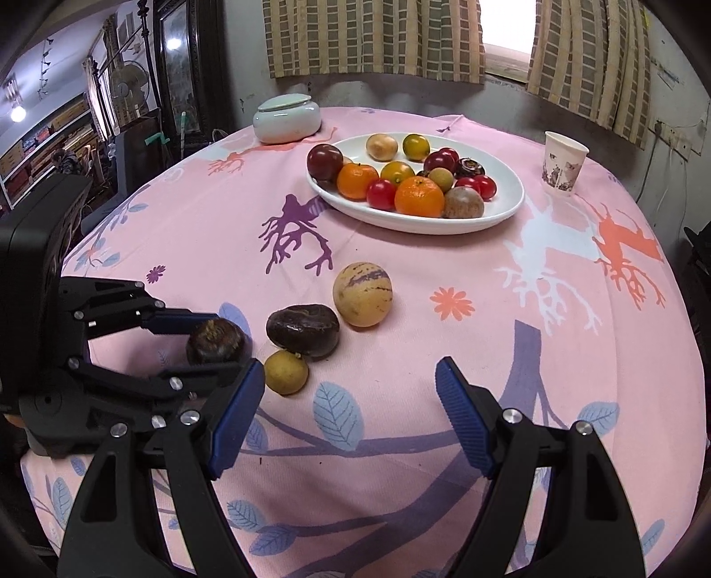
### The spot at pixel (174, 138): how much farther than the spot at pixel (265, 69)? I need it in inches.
Roughly 10.5 inches

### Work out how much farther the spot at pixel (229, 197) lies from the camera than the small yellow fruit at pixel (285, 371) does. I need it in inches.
Roughly 7.1 inches

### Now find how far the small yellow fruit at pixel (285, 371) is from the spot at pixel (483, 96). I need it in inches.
Roughly 42.0 inches

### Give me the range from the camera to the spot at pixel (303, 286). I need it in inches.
Roughly 8.1 inches

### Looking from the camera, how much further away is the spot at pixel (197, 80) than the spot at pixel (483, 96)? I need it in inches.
Roughly 8.5 inches

